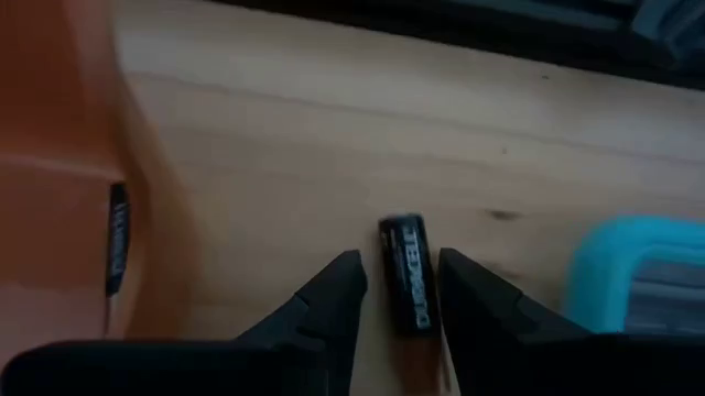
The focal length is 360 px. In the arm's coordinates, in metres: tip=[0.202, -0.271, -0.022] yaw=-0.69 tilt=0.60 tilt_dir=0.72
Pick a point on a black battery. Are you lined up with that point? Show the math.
Black battery: pixel (408, 274)
Going straight down, the gripper lands at: (389, 260)
Gap right in the picture ~ 0.002 m
Gap up in the picture ~ -0.004 m
Picture right, in the arm's axes = (cos(yaw), sin(yaw)) = (cos(-0.69), sin(-0.69)) = (0.771, -0.637)
Picture up, in the arm's axes = (-sin(yaw), cos(yaw)) = (0.637, 0.771)
Move = gap right * picture right + gap up * picture up = 0.002 * (0.771, -0.637) + (-0.004) * (0.637, 0.771) = (-0.001, -0.004) m
Target = tip + move = (0.202, -0.271) + (-0.001, -0.004) = (0.201, -0.275) m
Distance to move = sqrt((-0.001)**2 + (-0.004)**2) = 0.004 m
Lined up (within 0.02 m)? 0.004 < 0.02, so yes
